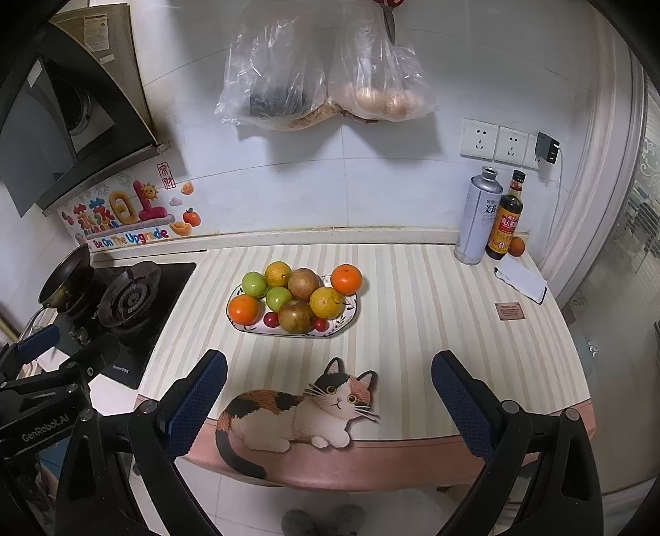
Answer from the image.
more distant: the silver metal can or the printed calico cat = the silver metal can
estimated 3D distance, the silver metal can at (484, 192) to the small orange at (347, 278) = 34.7 cm
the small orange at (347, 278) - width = 5.9 cm
